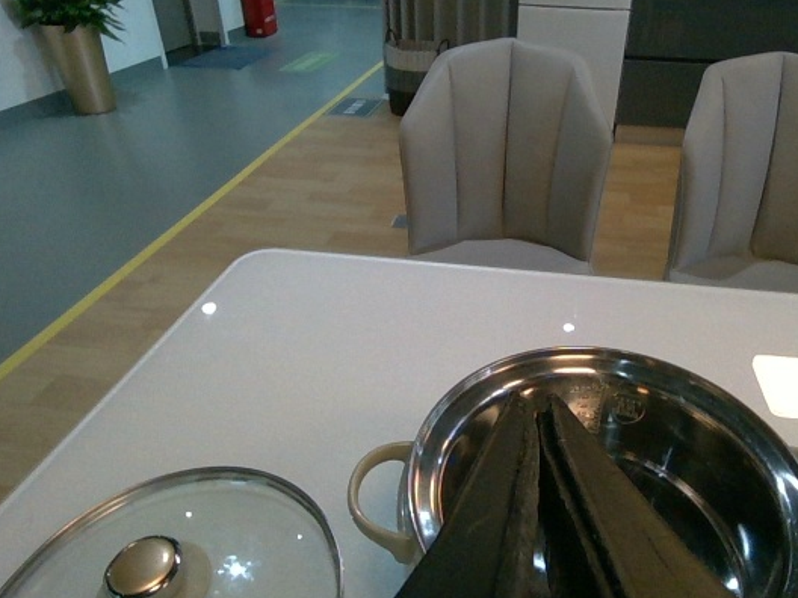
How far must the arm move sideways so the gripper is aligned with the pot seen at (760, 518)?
16.9 cm right
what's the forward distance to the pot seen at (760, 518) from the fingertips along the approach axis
17.3 cm
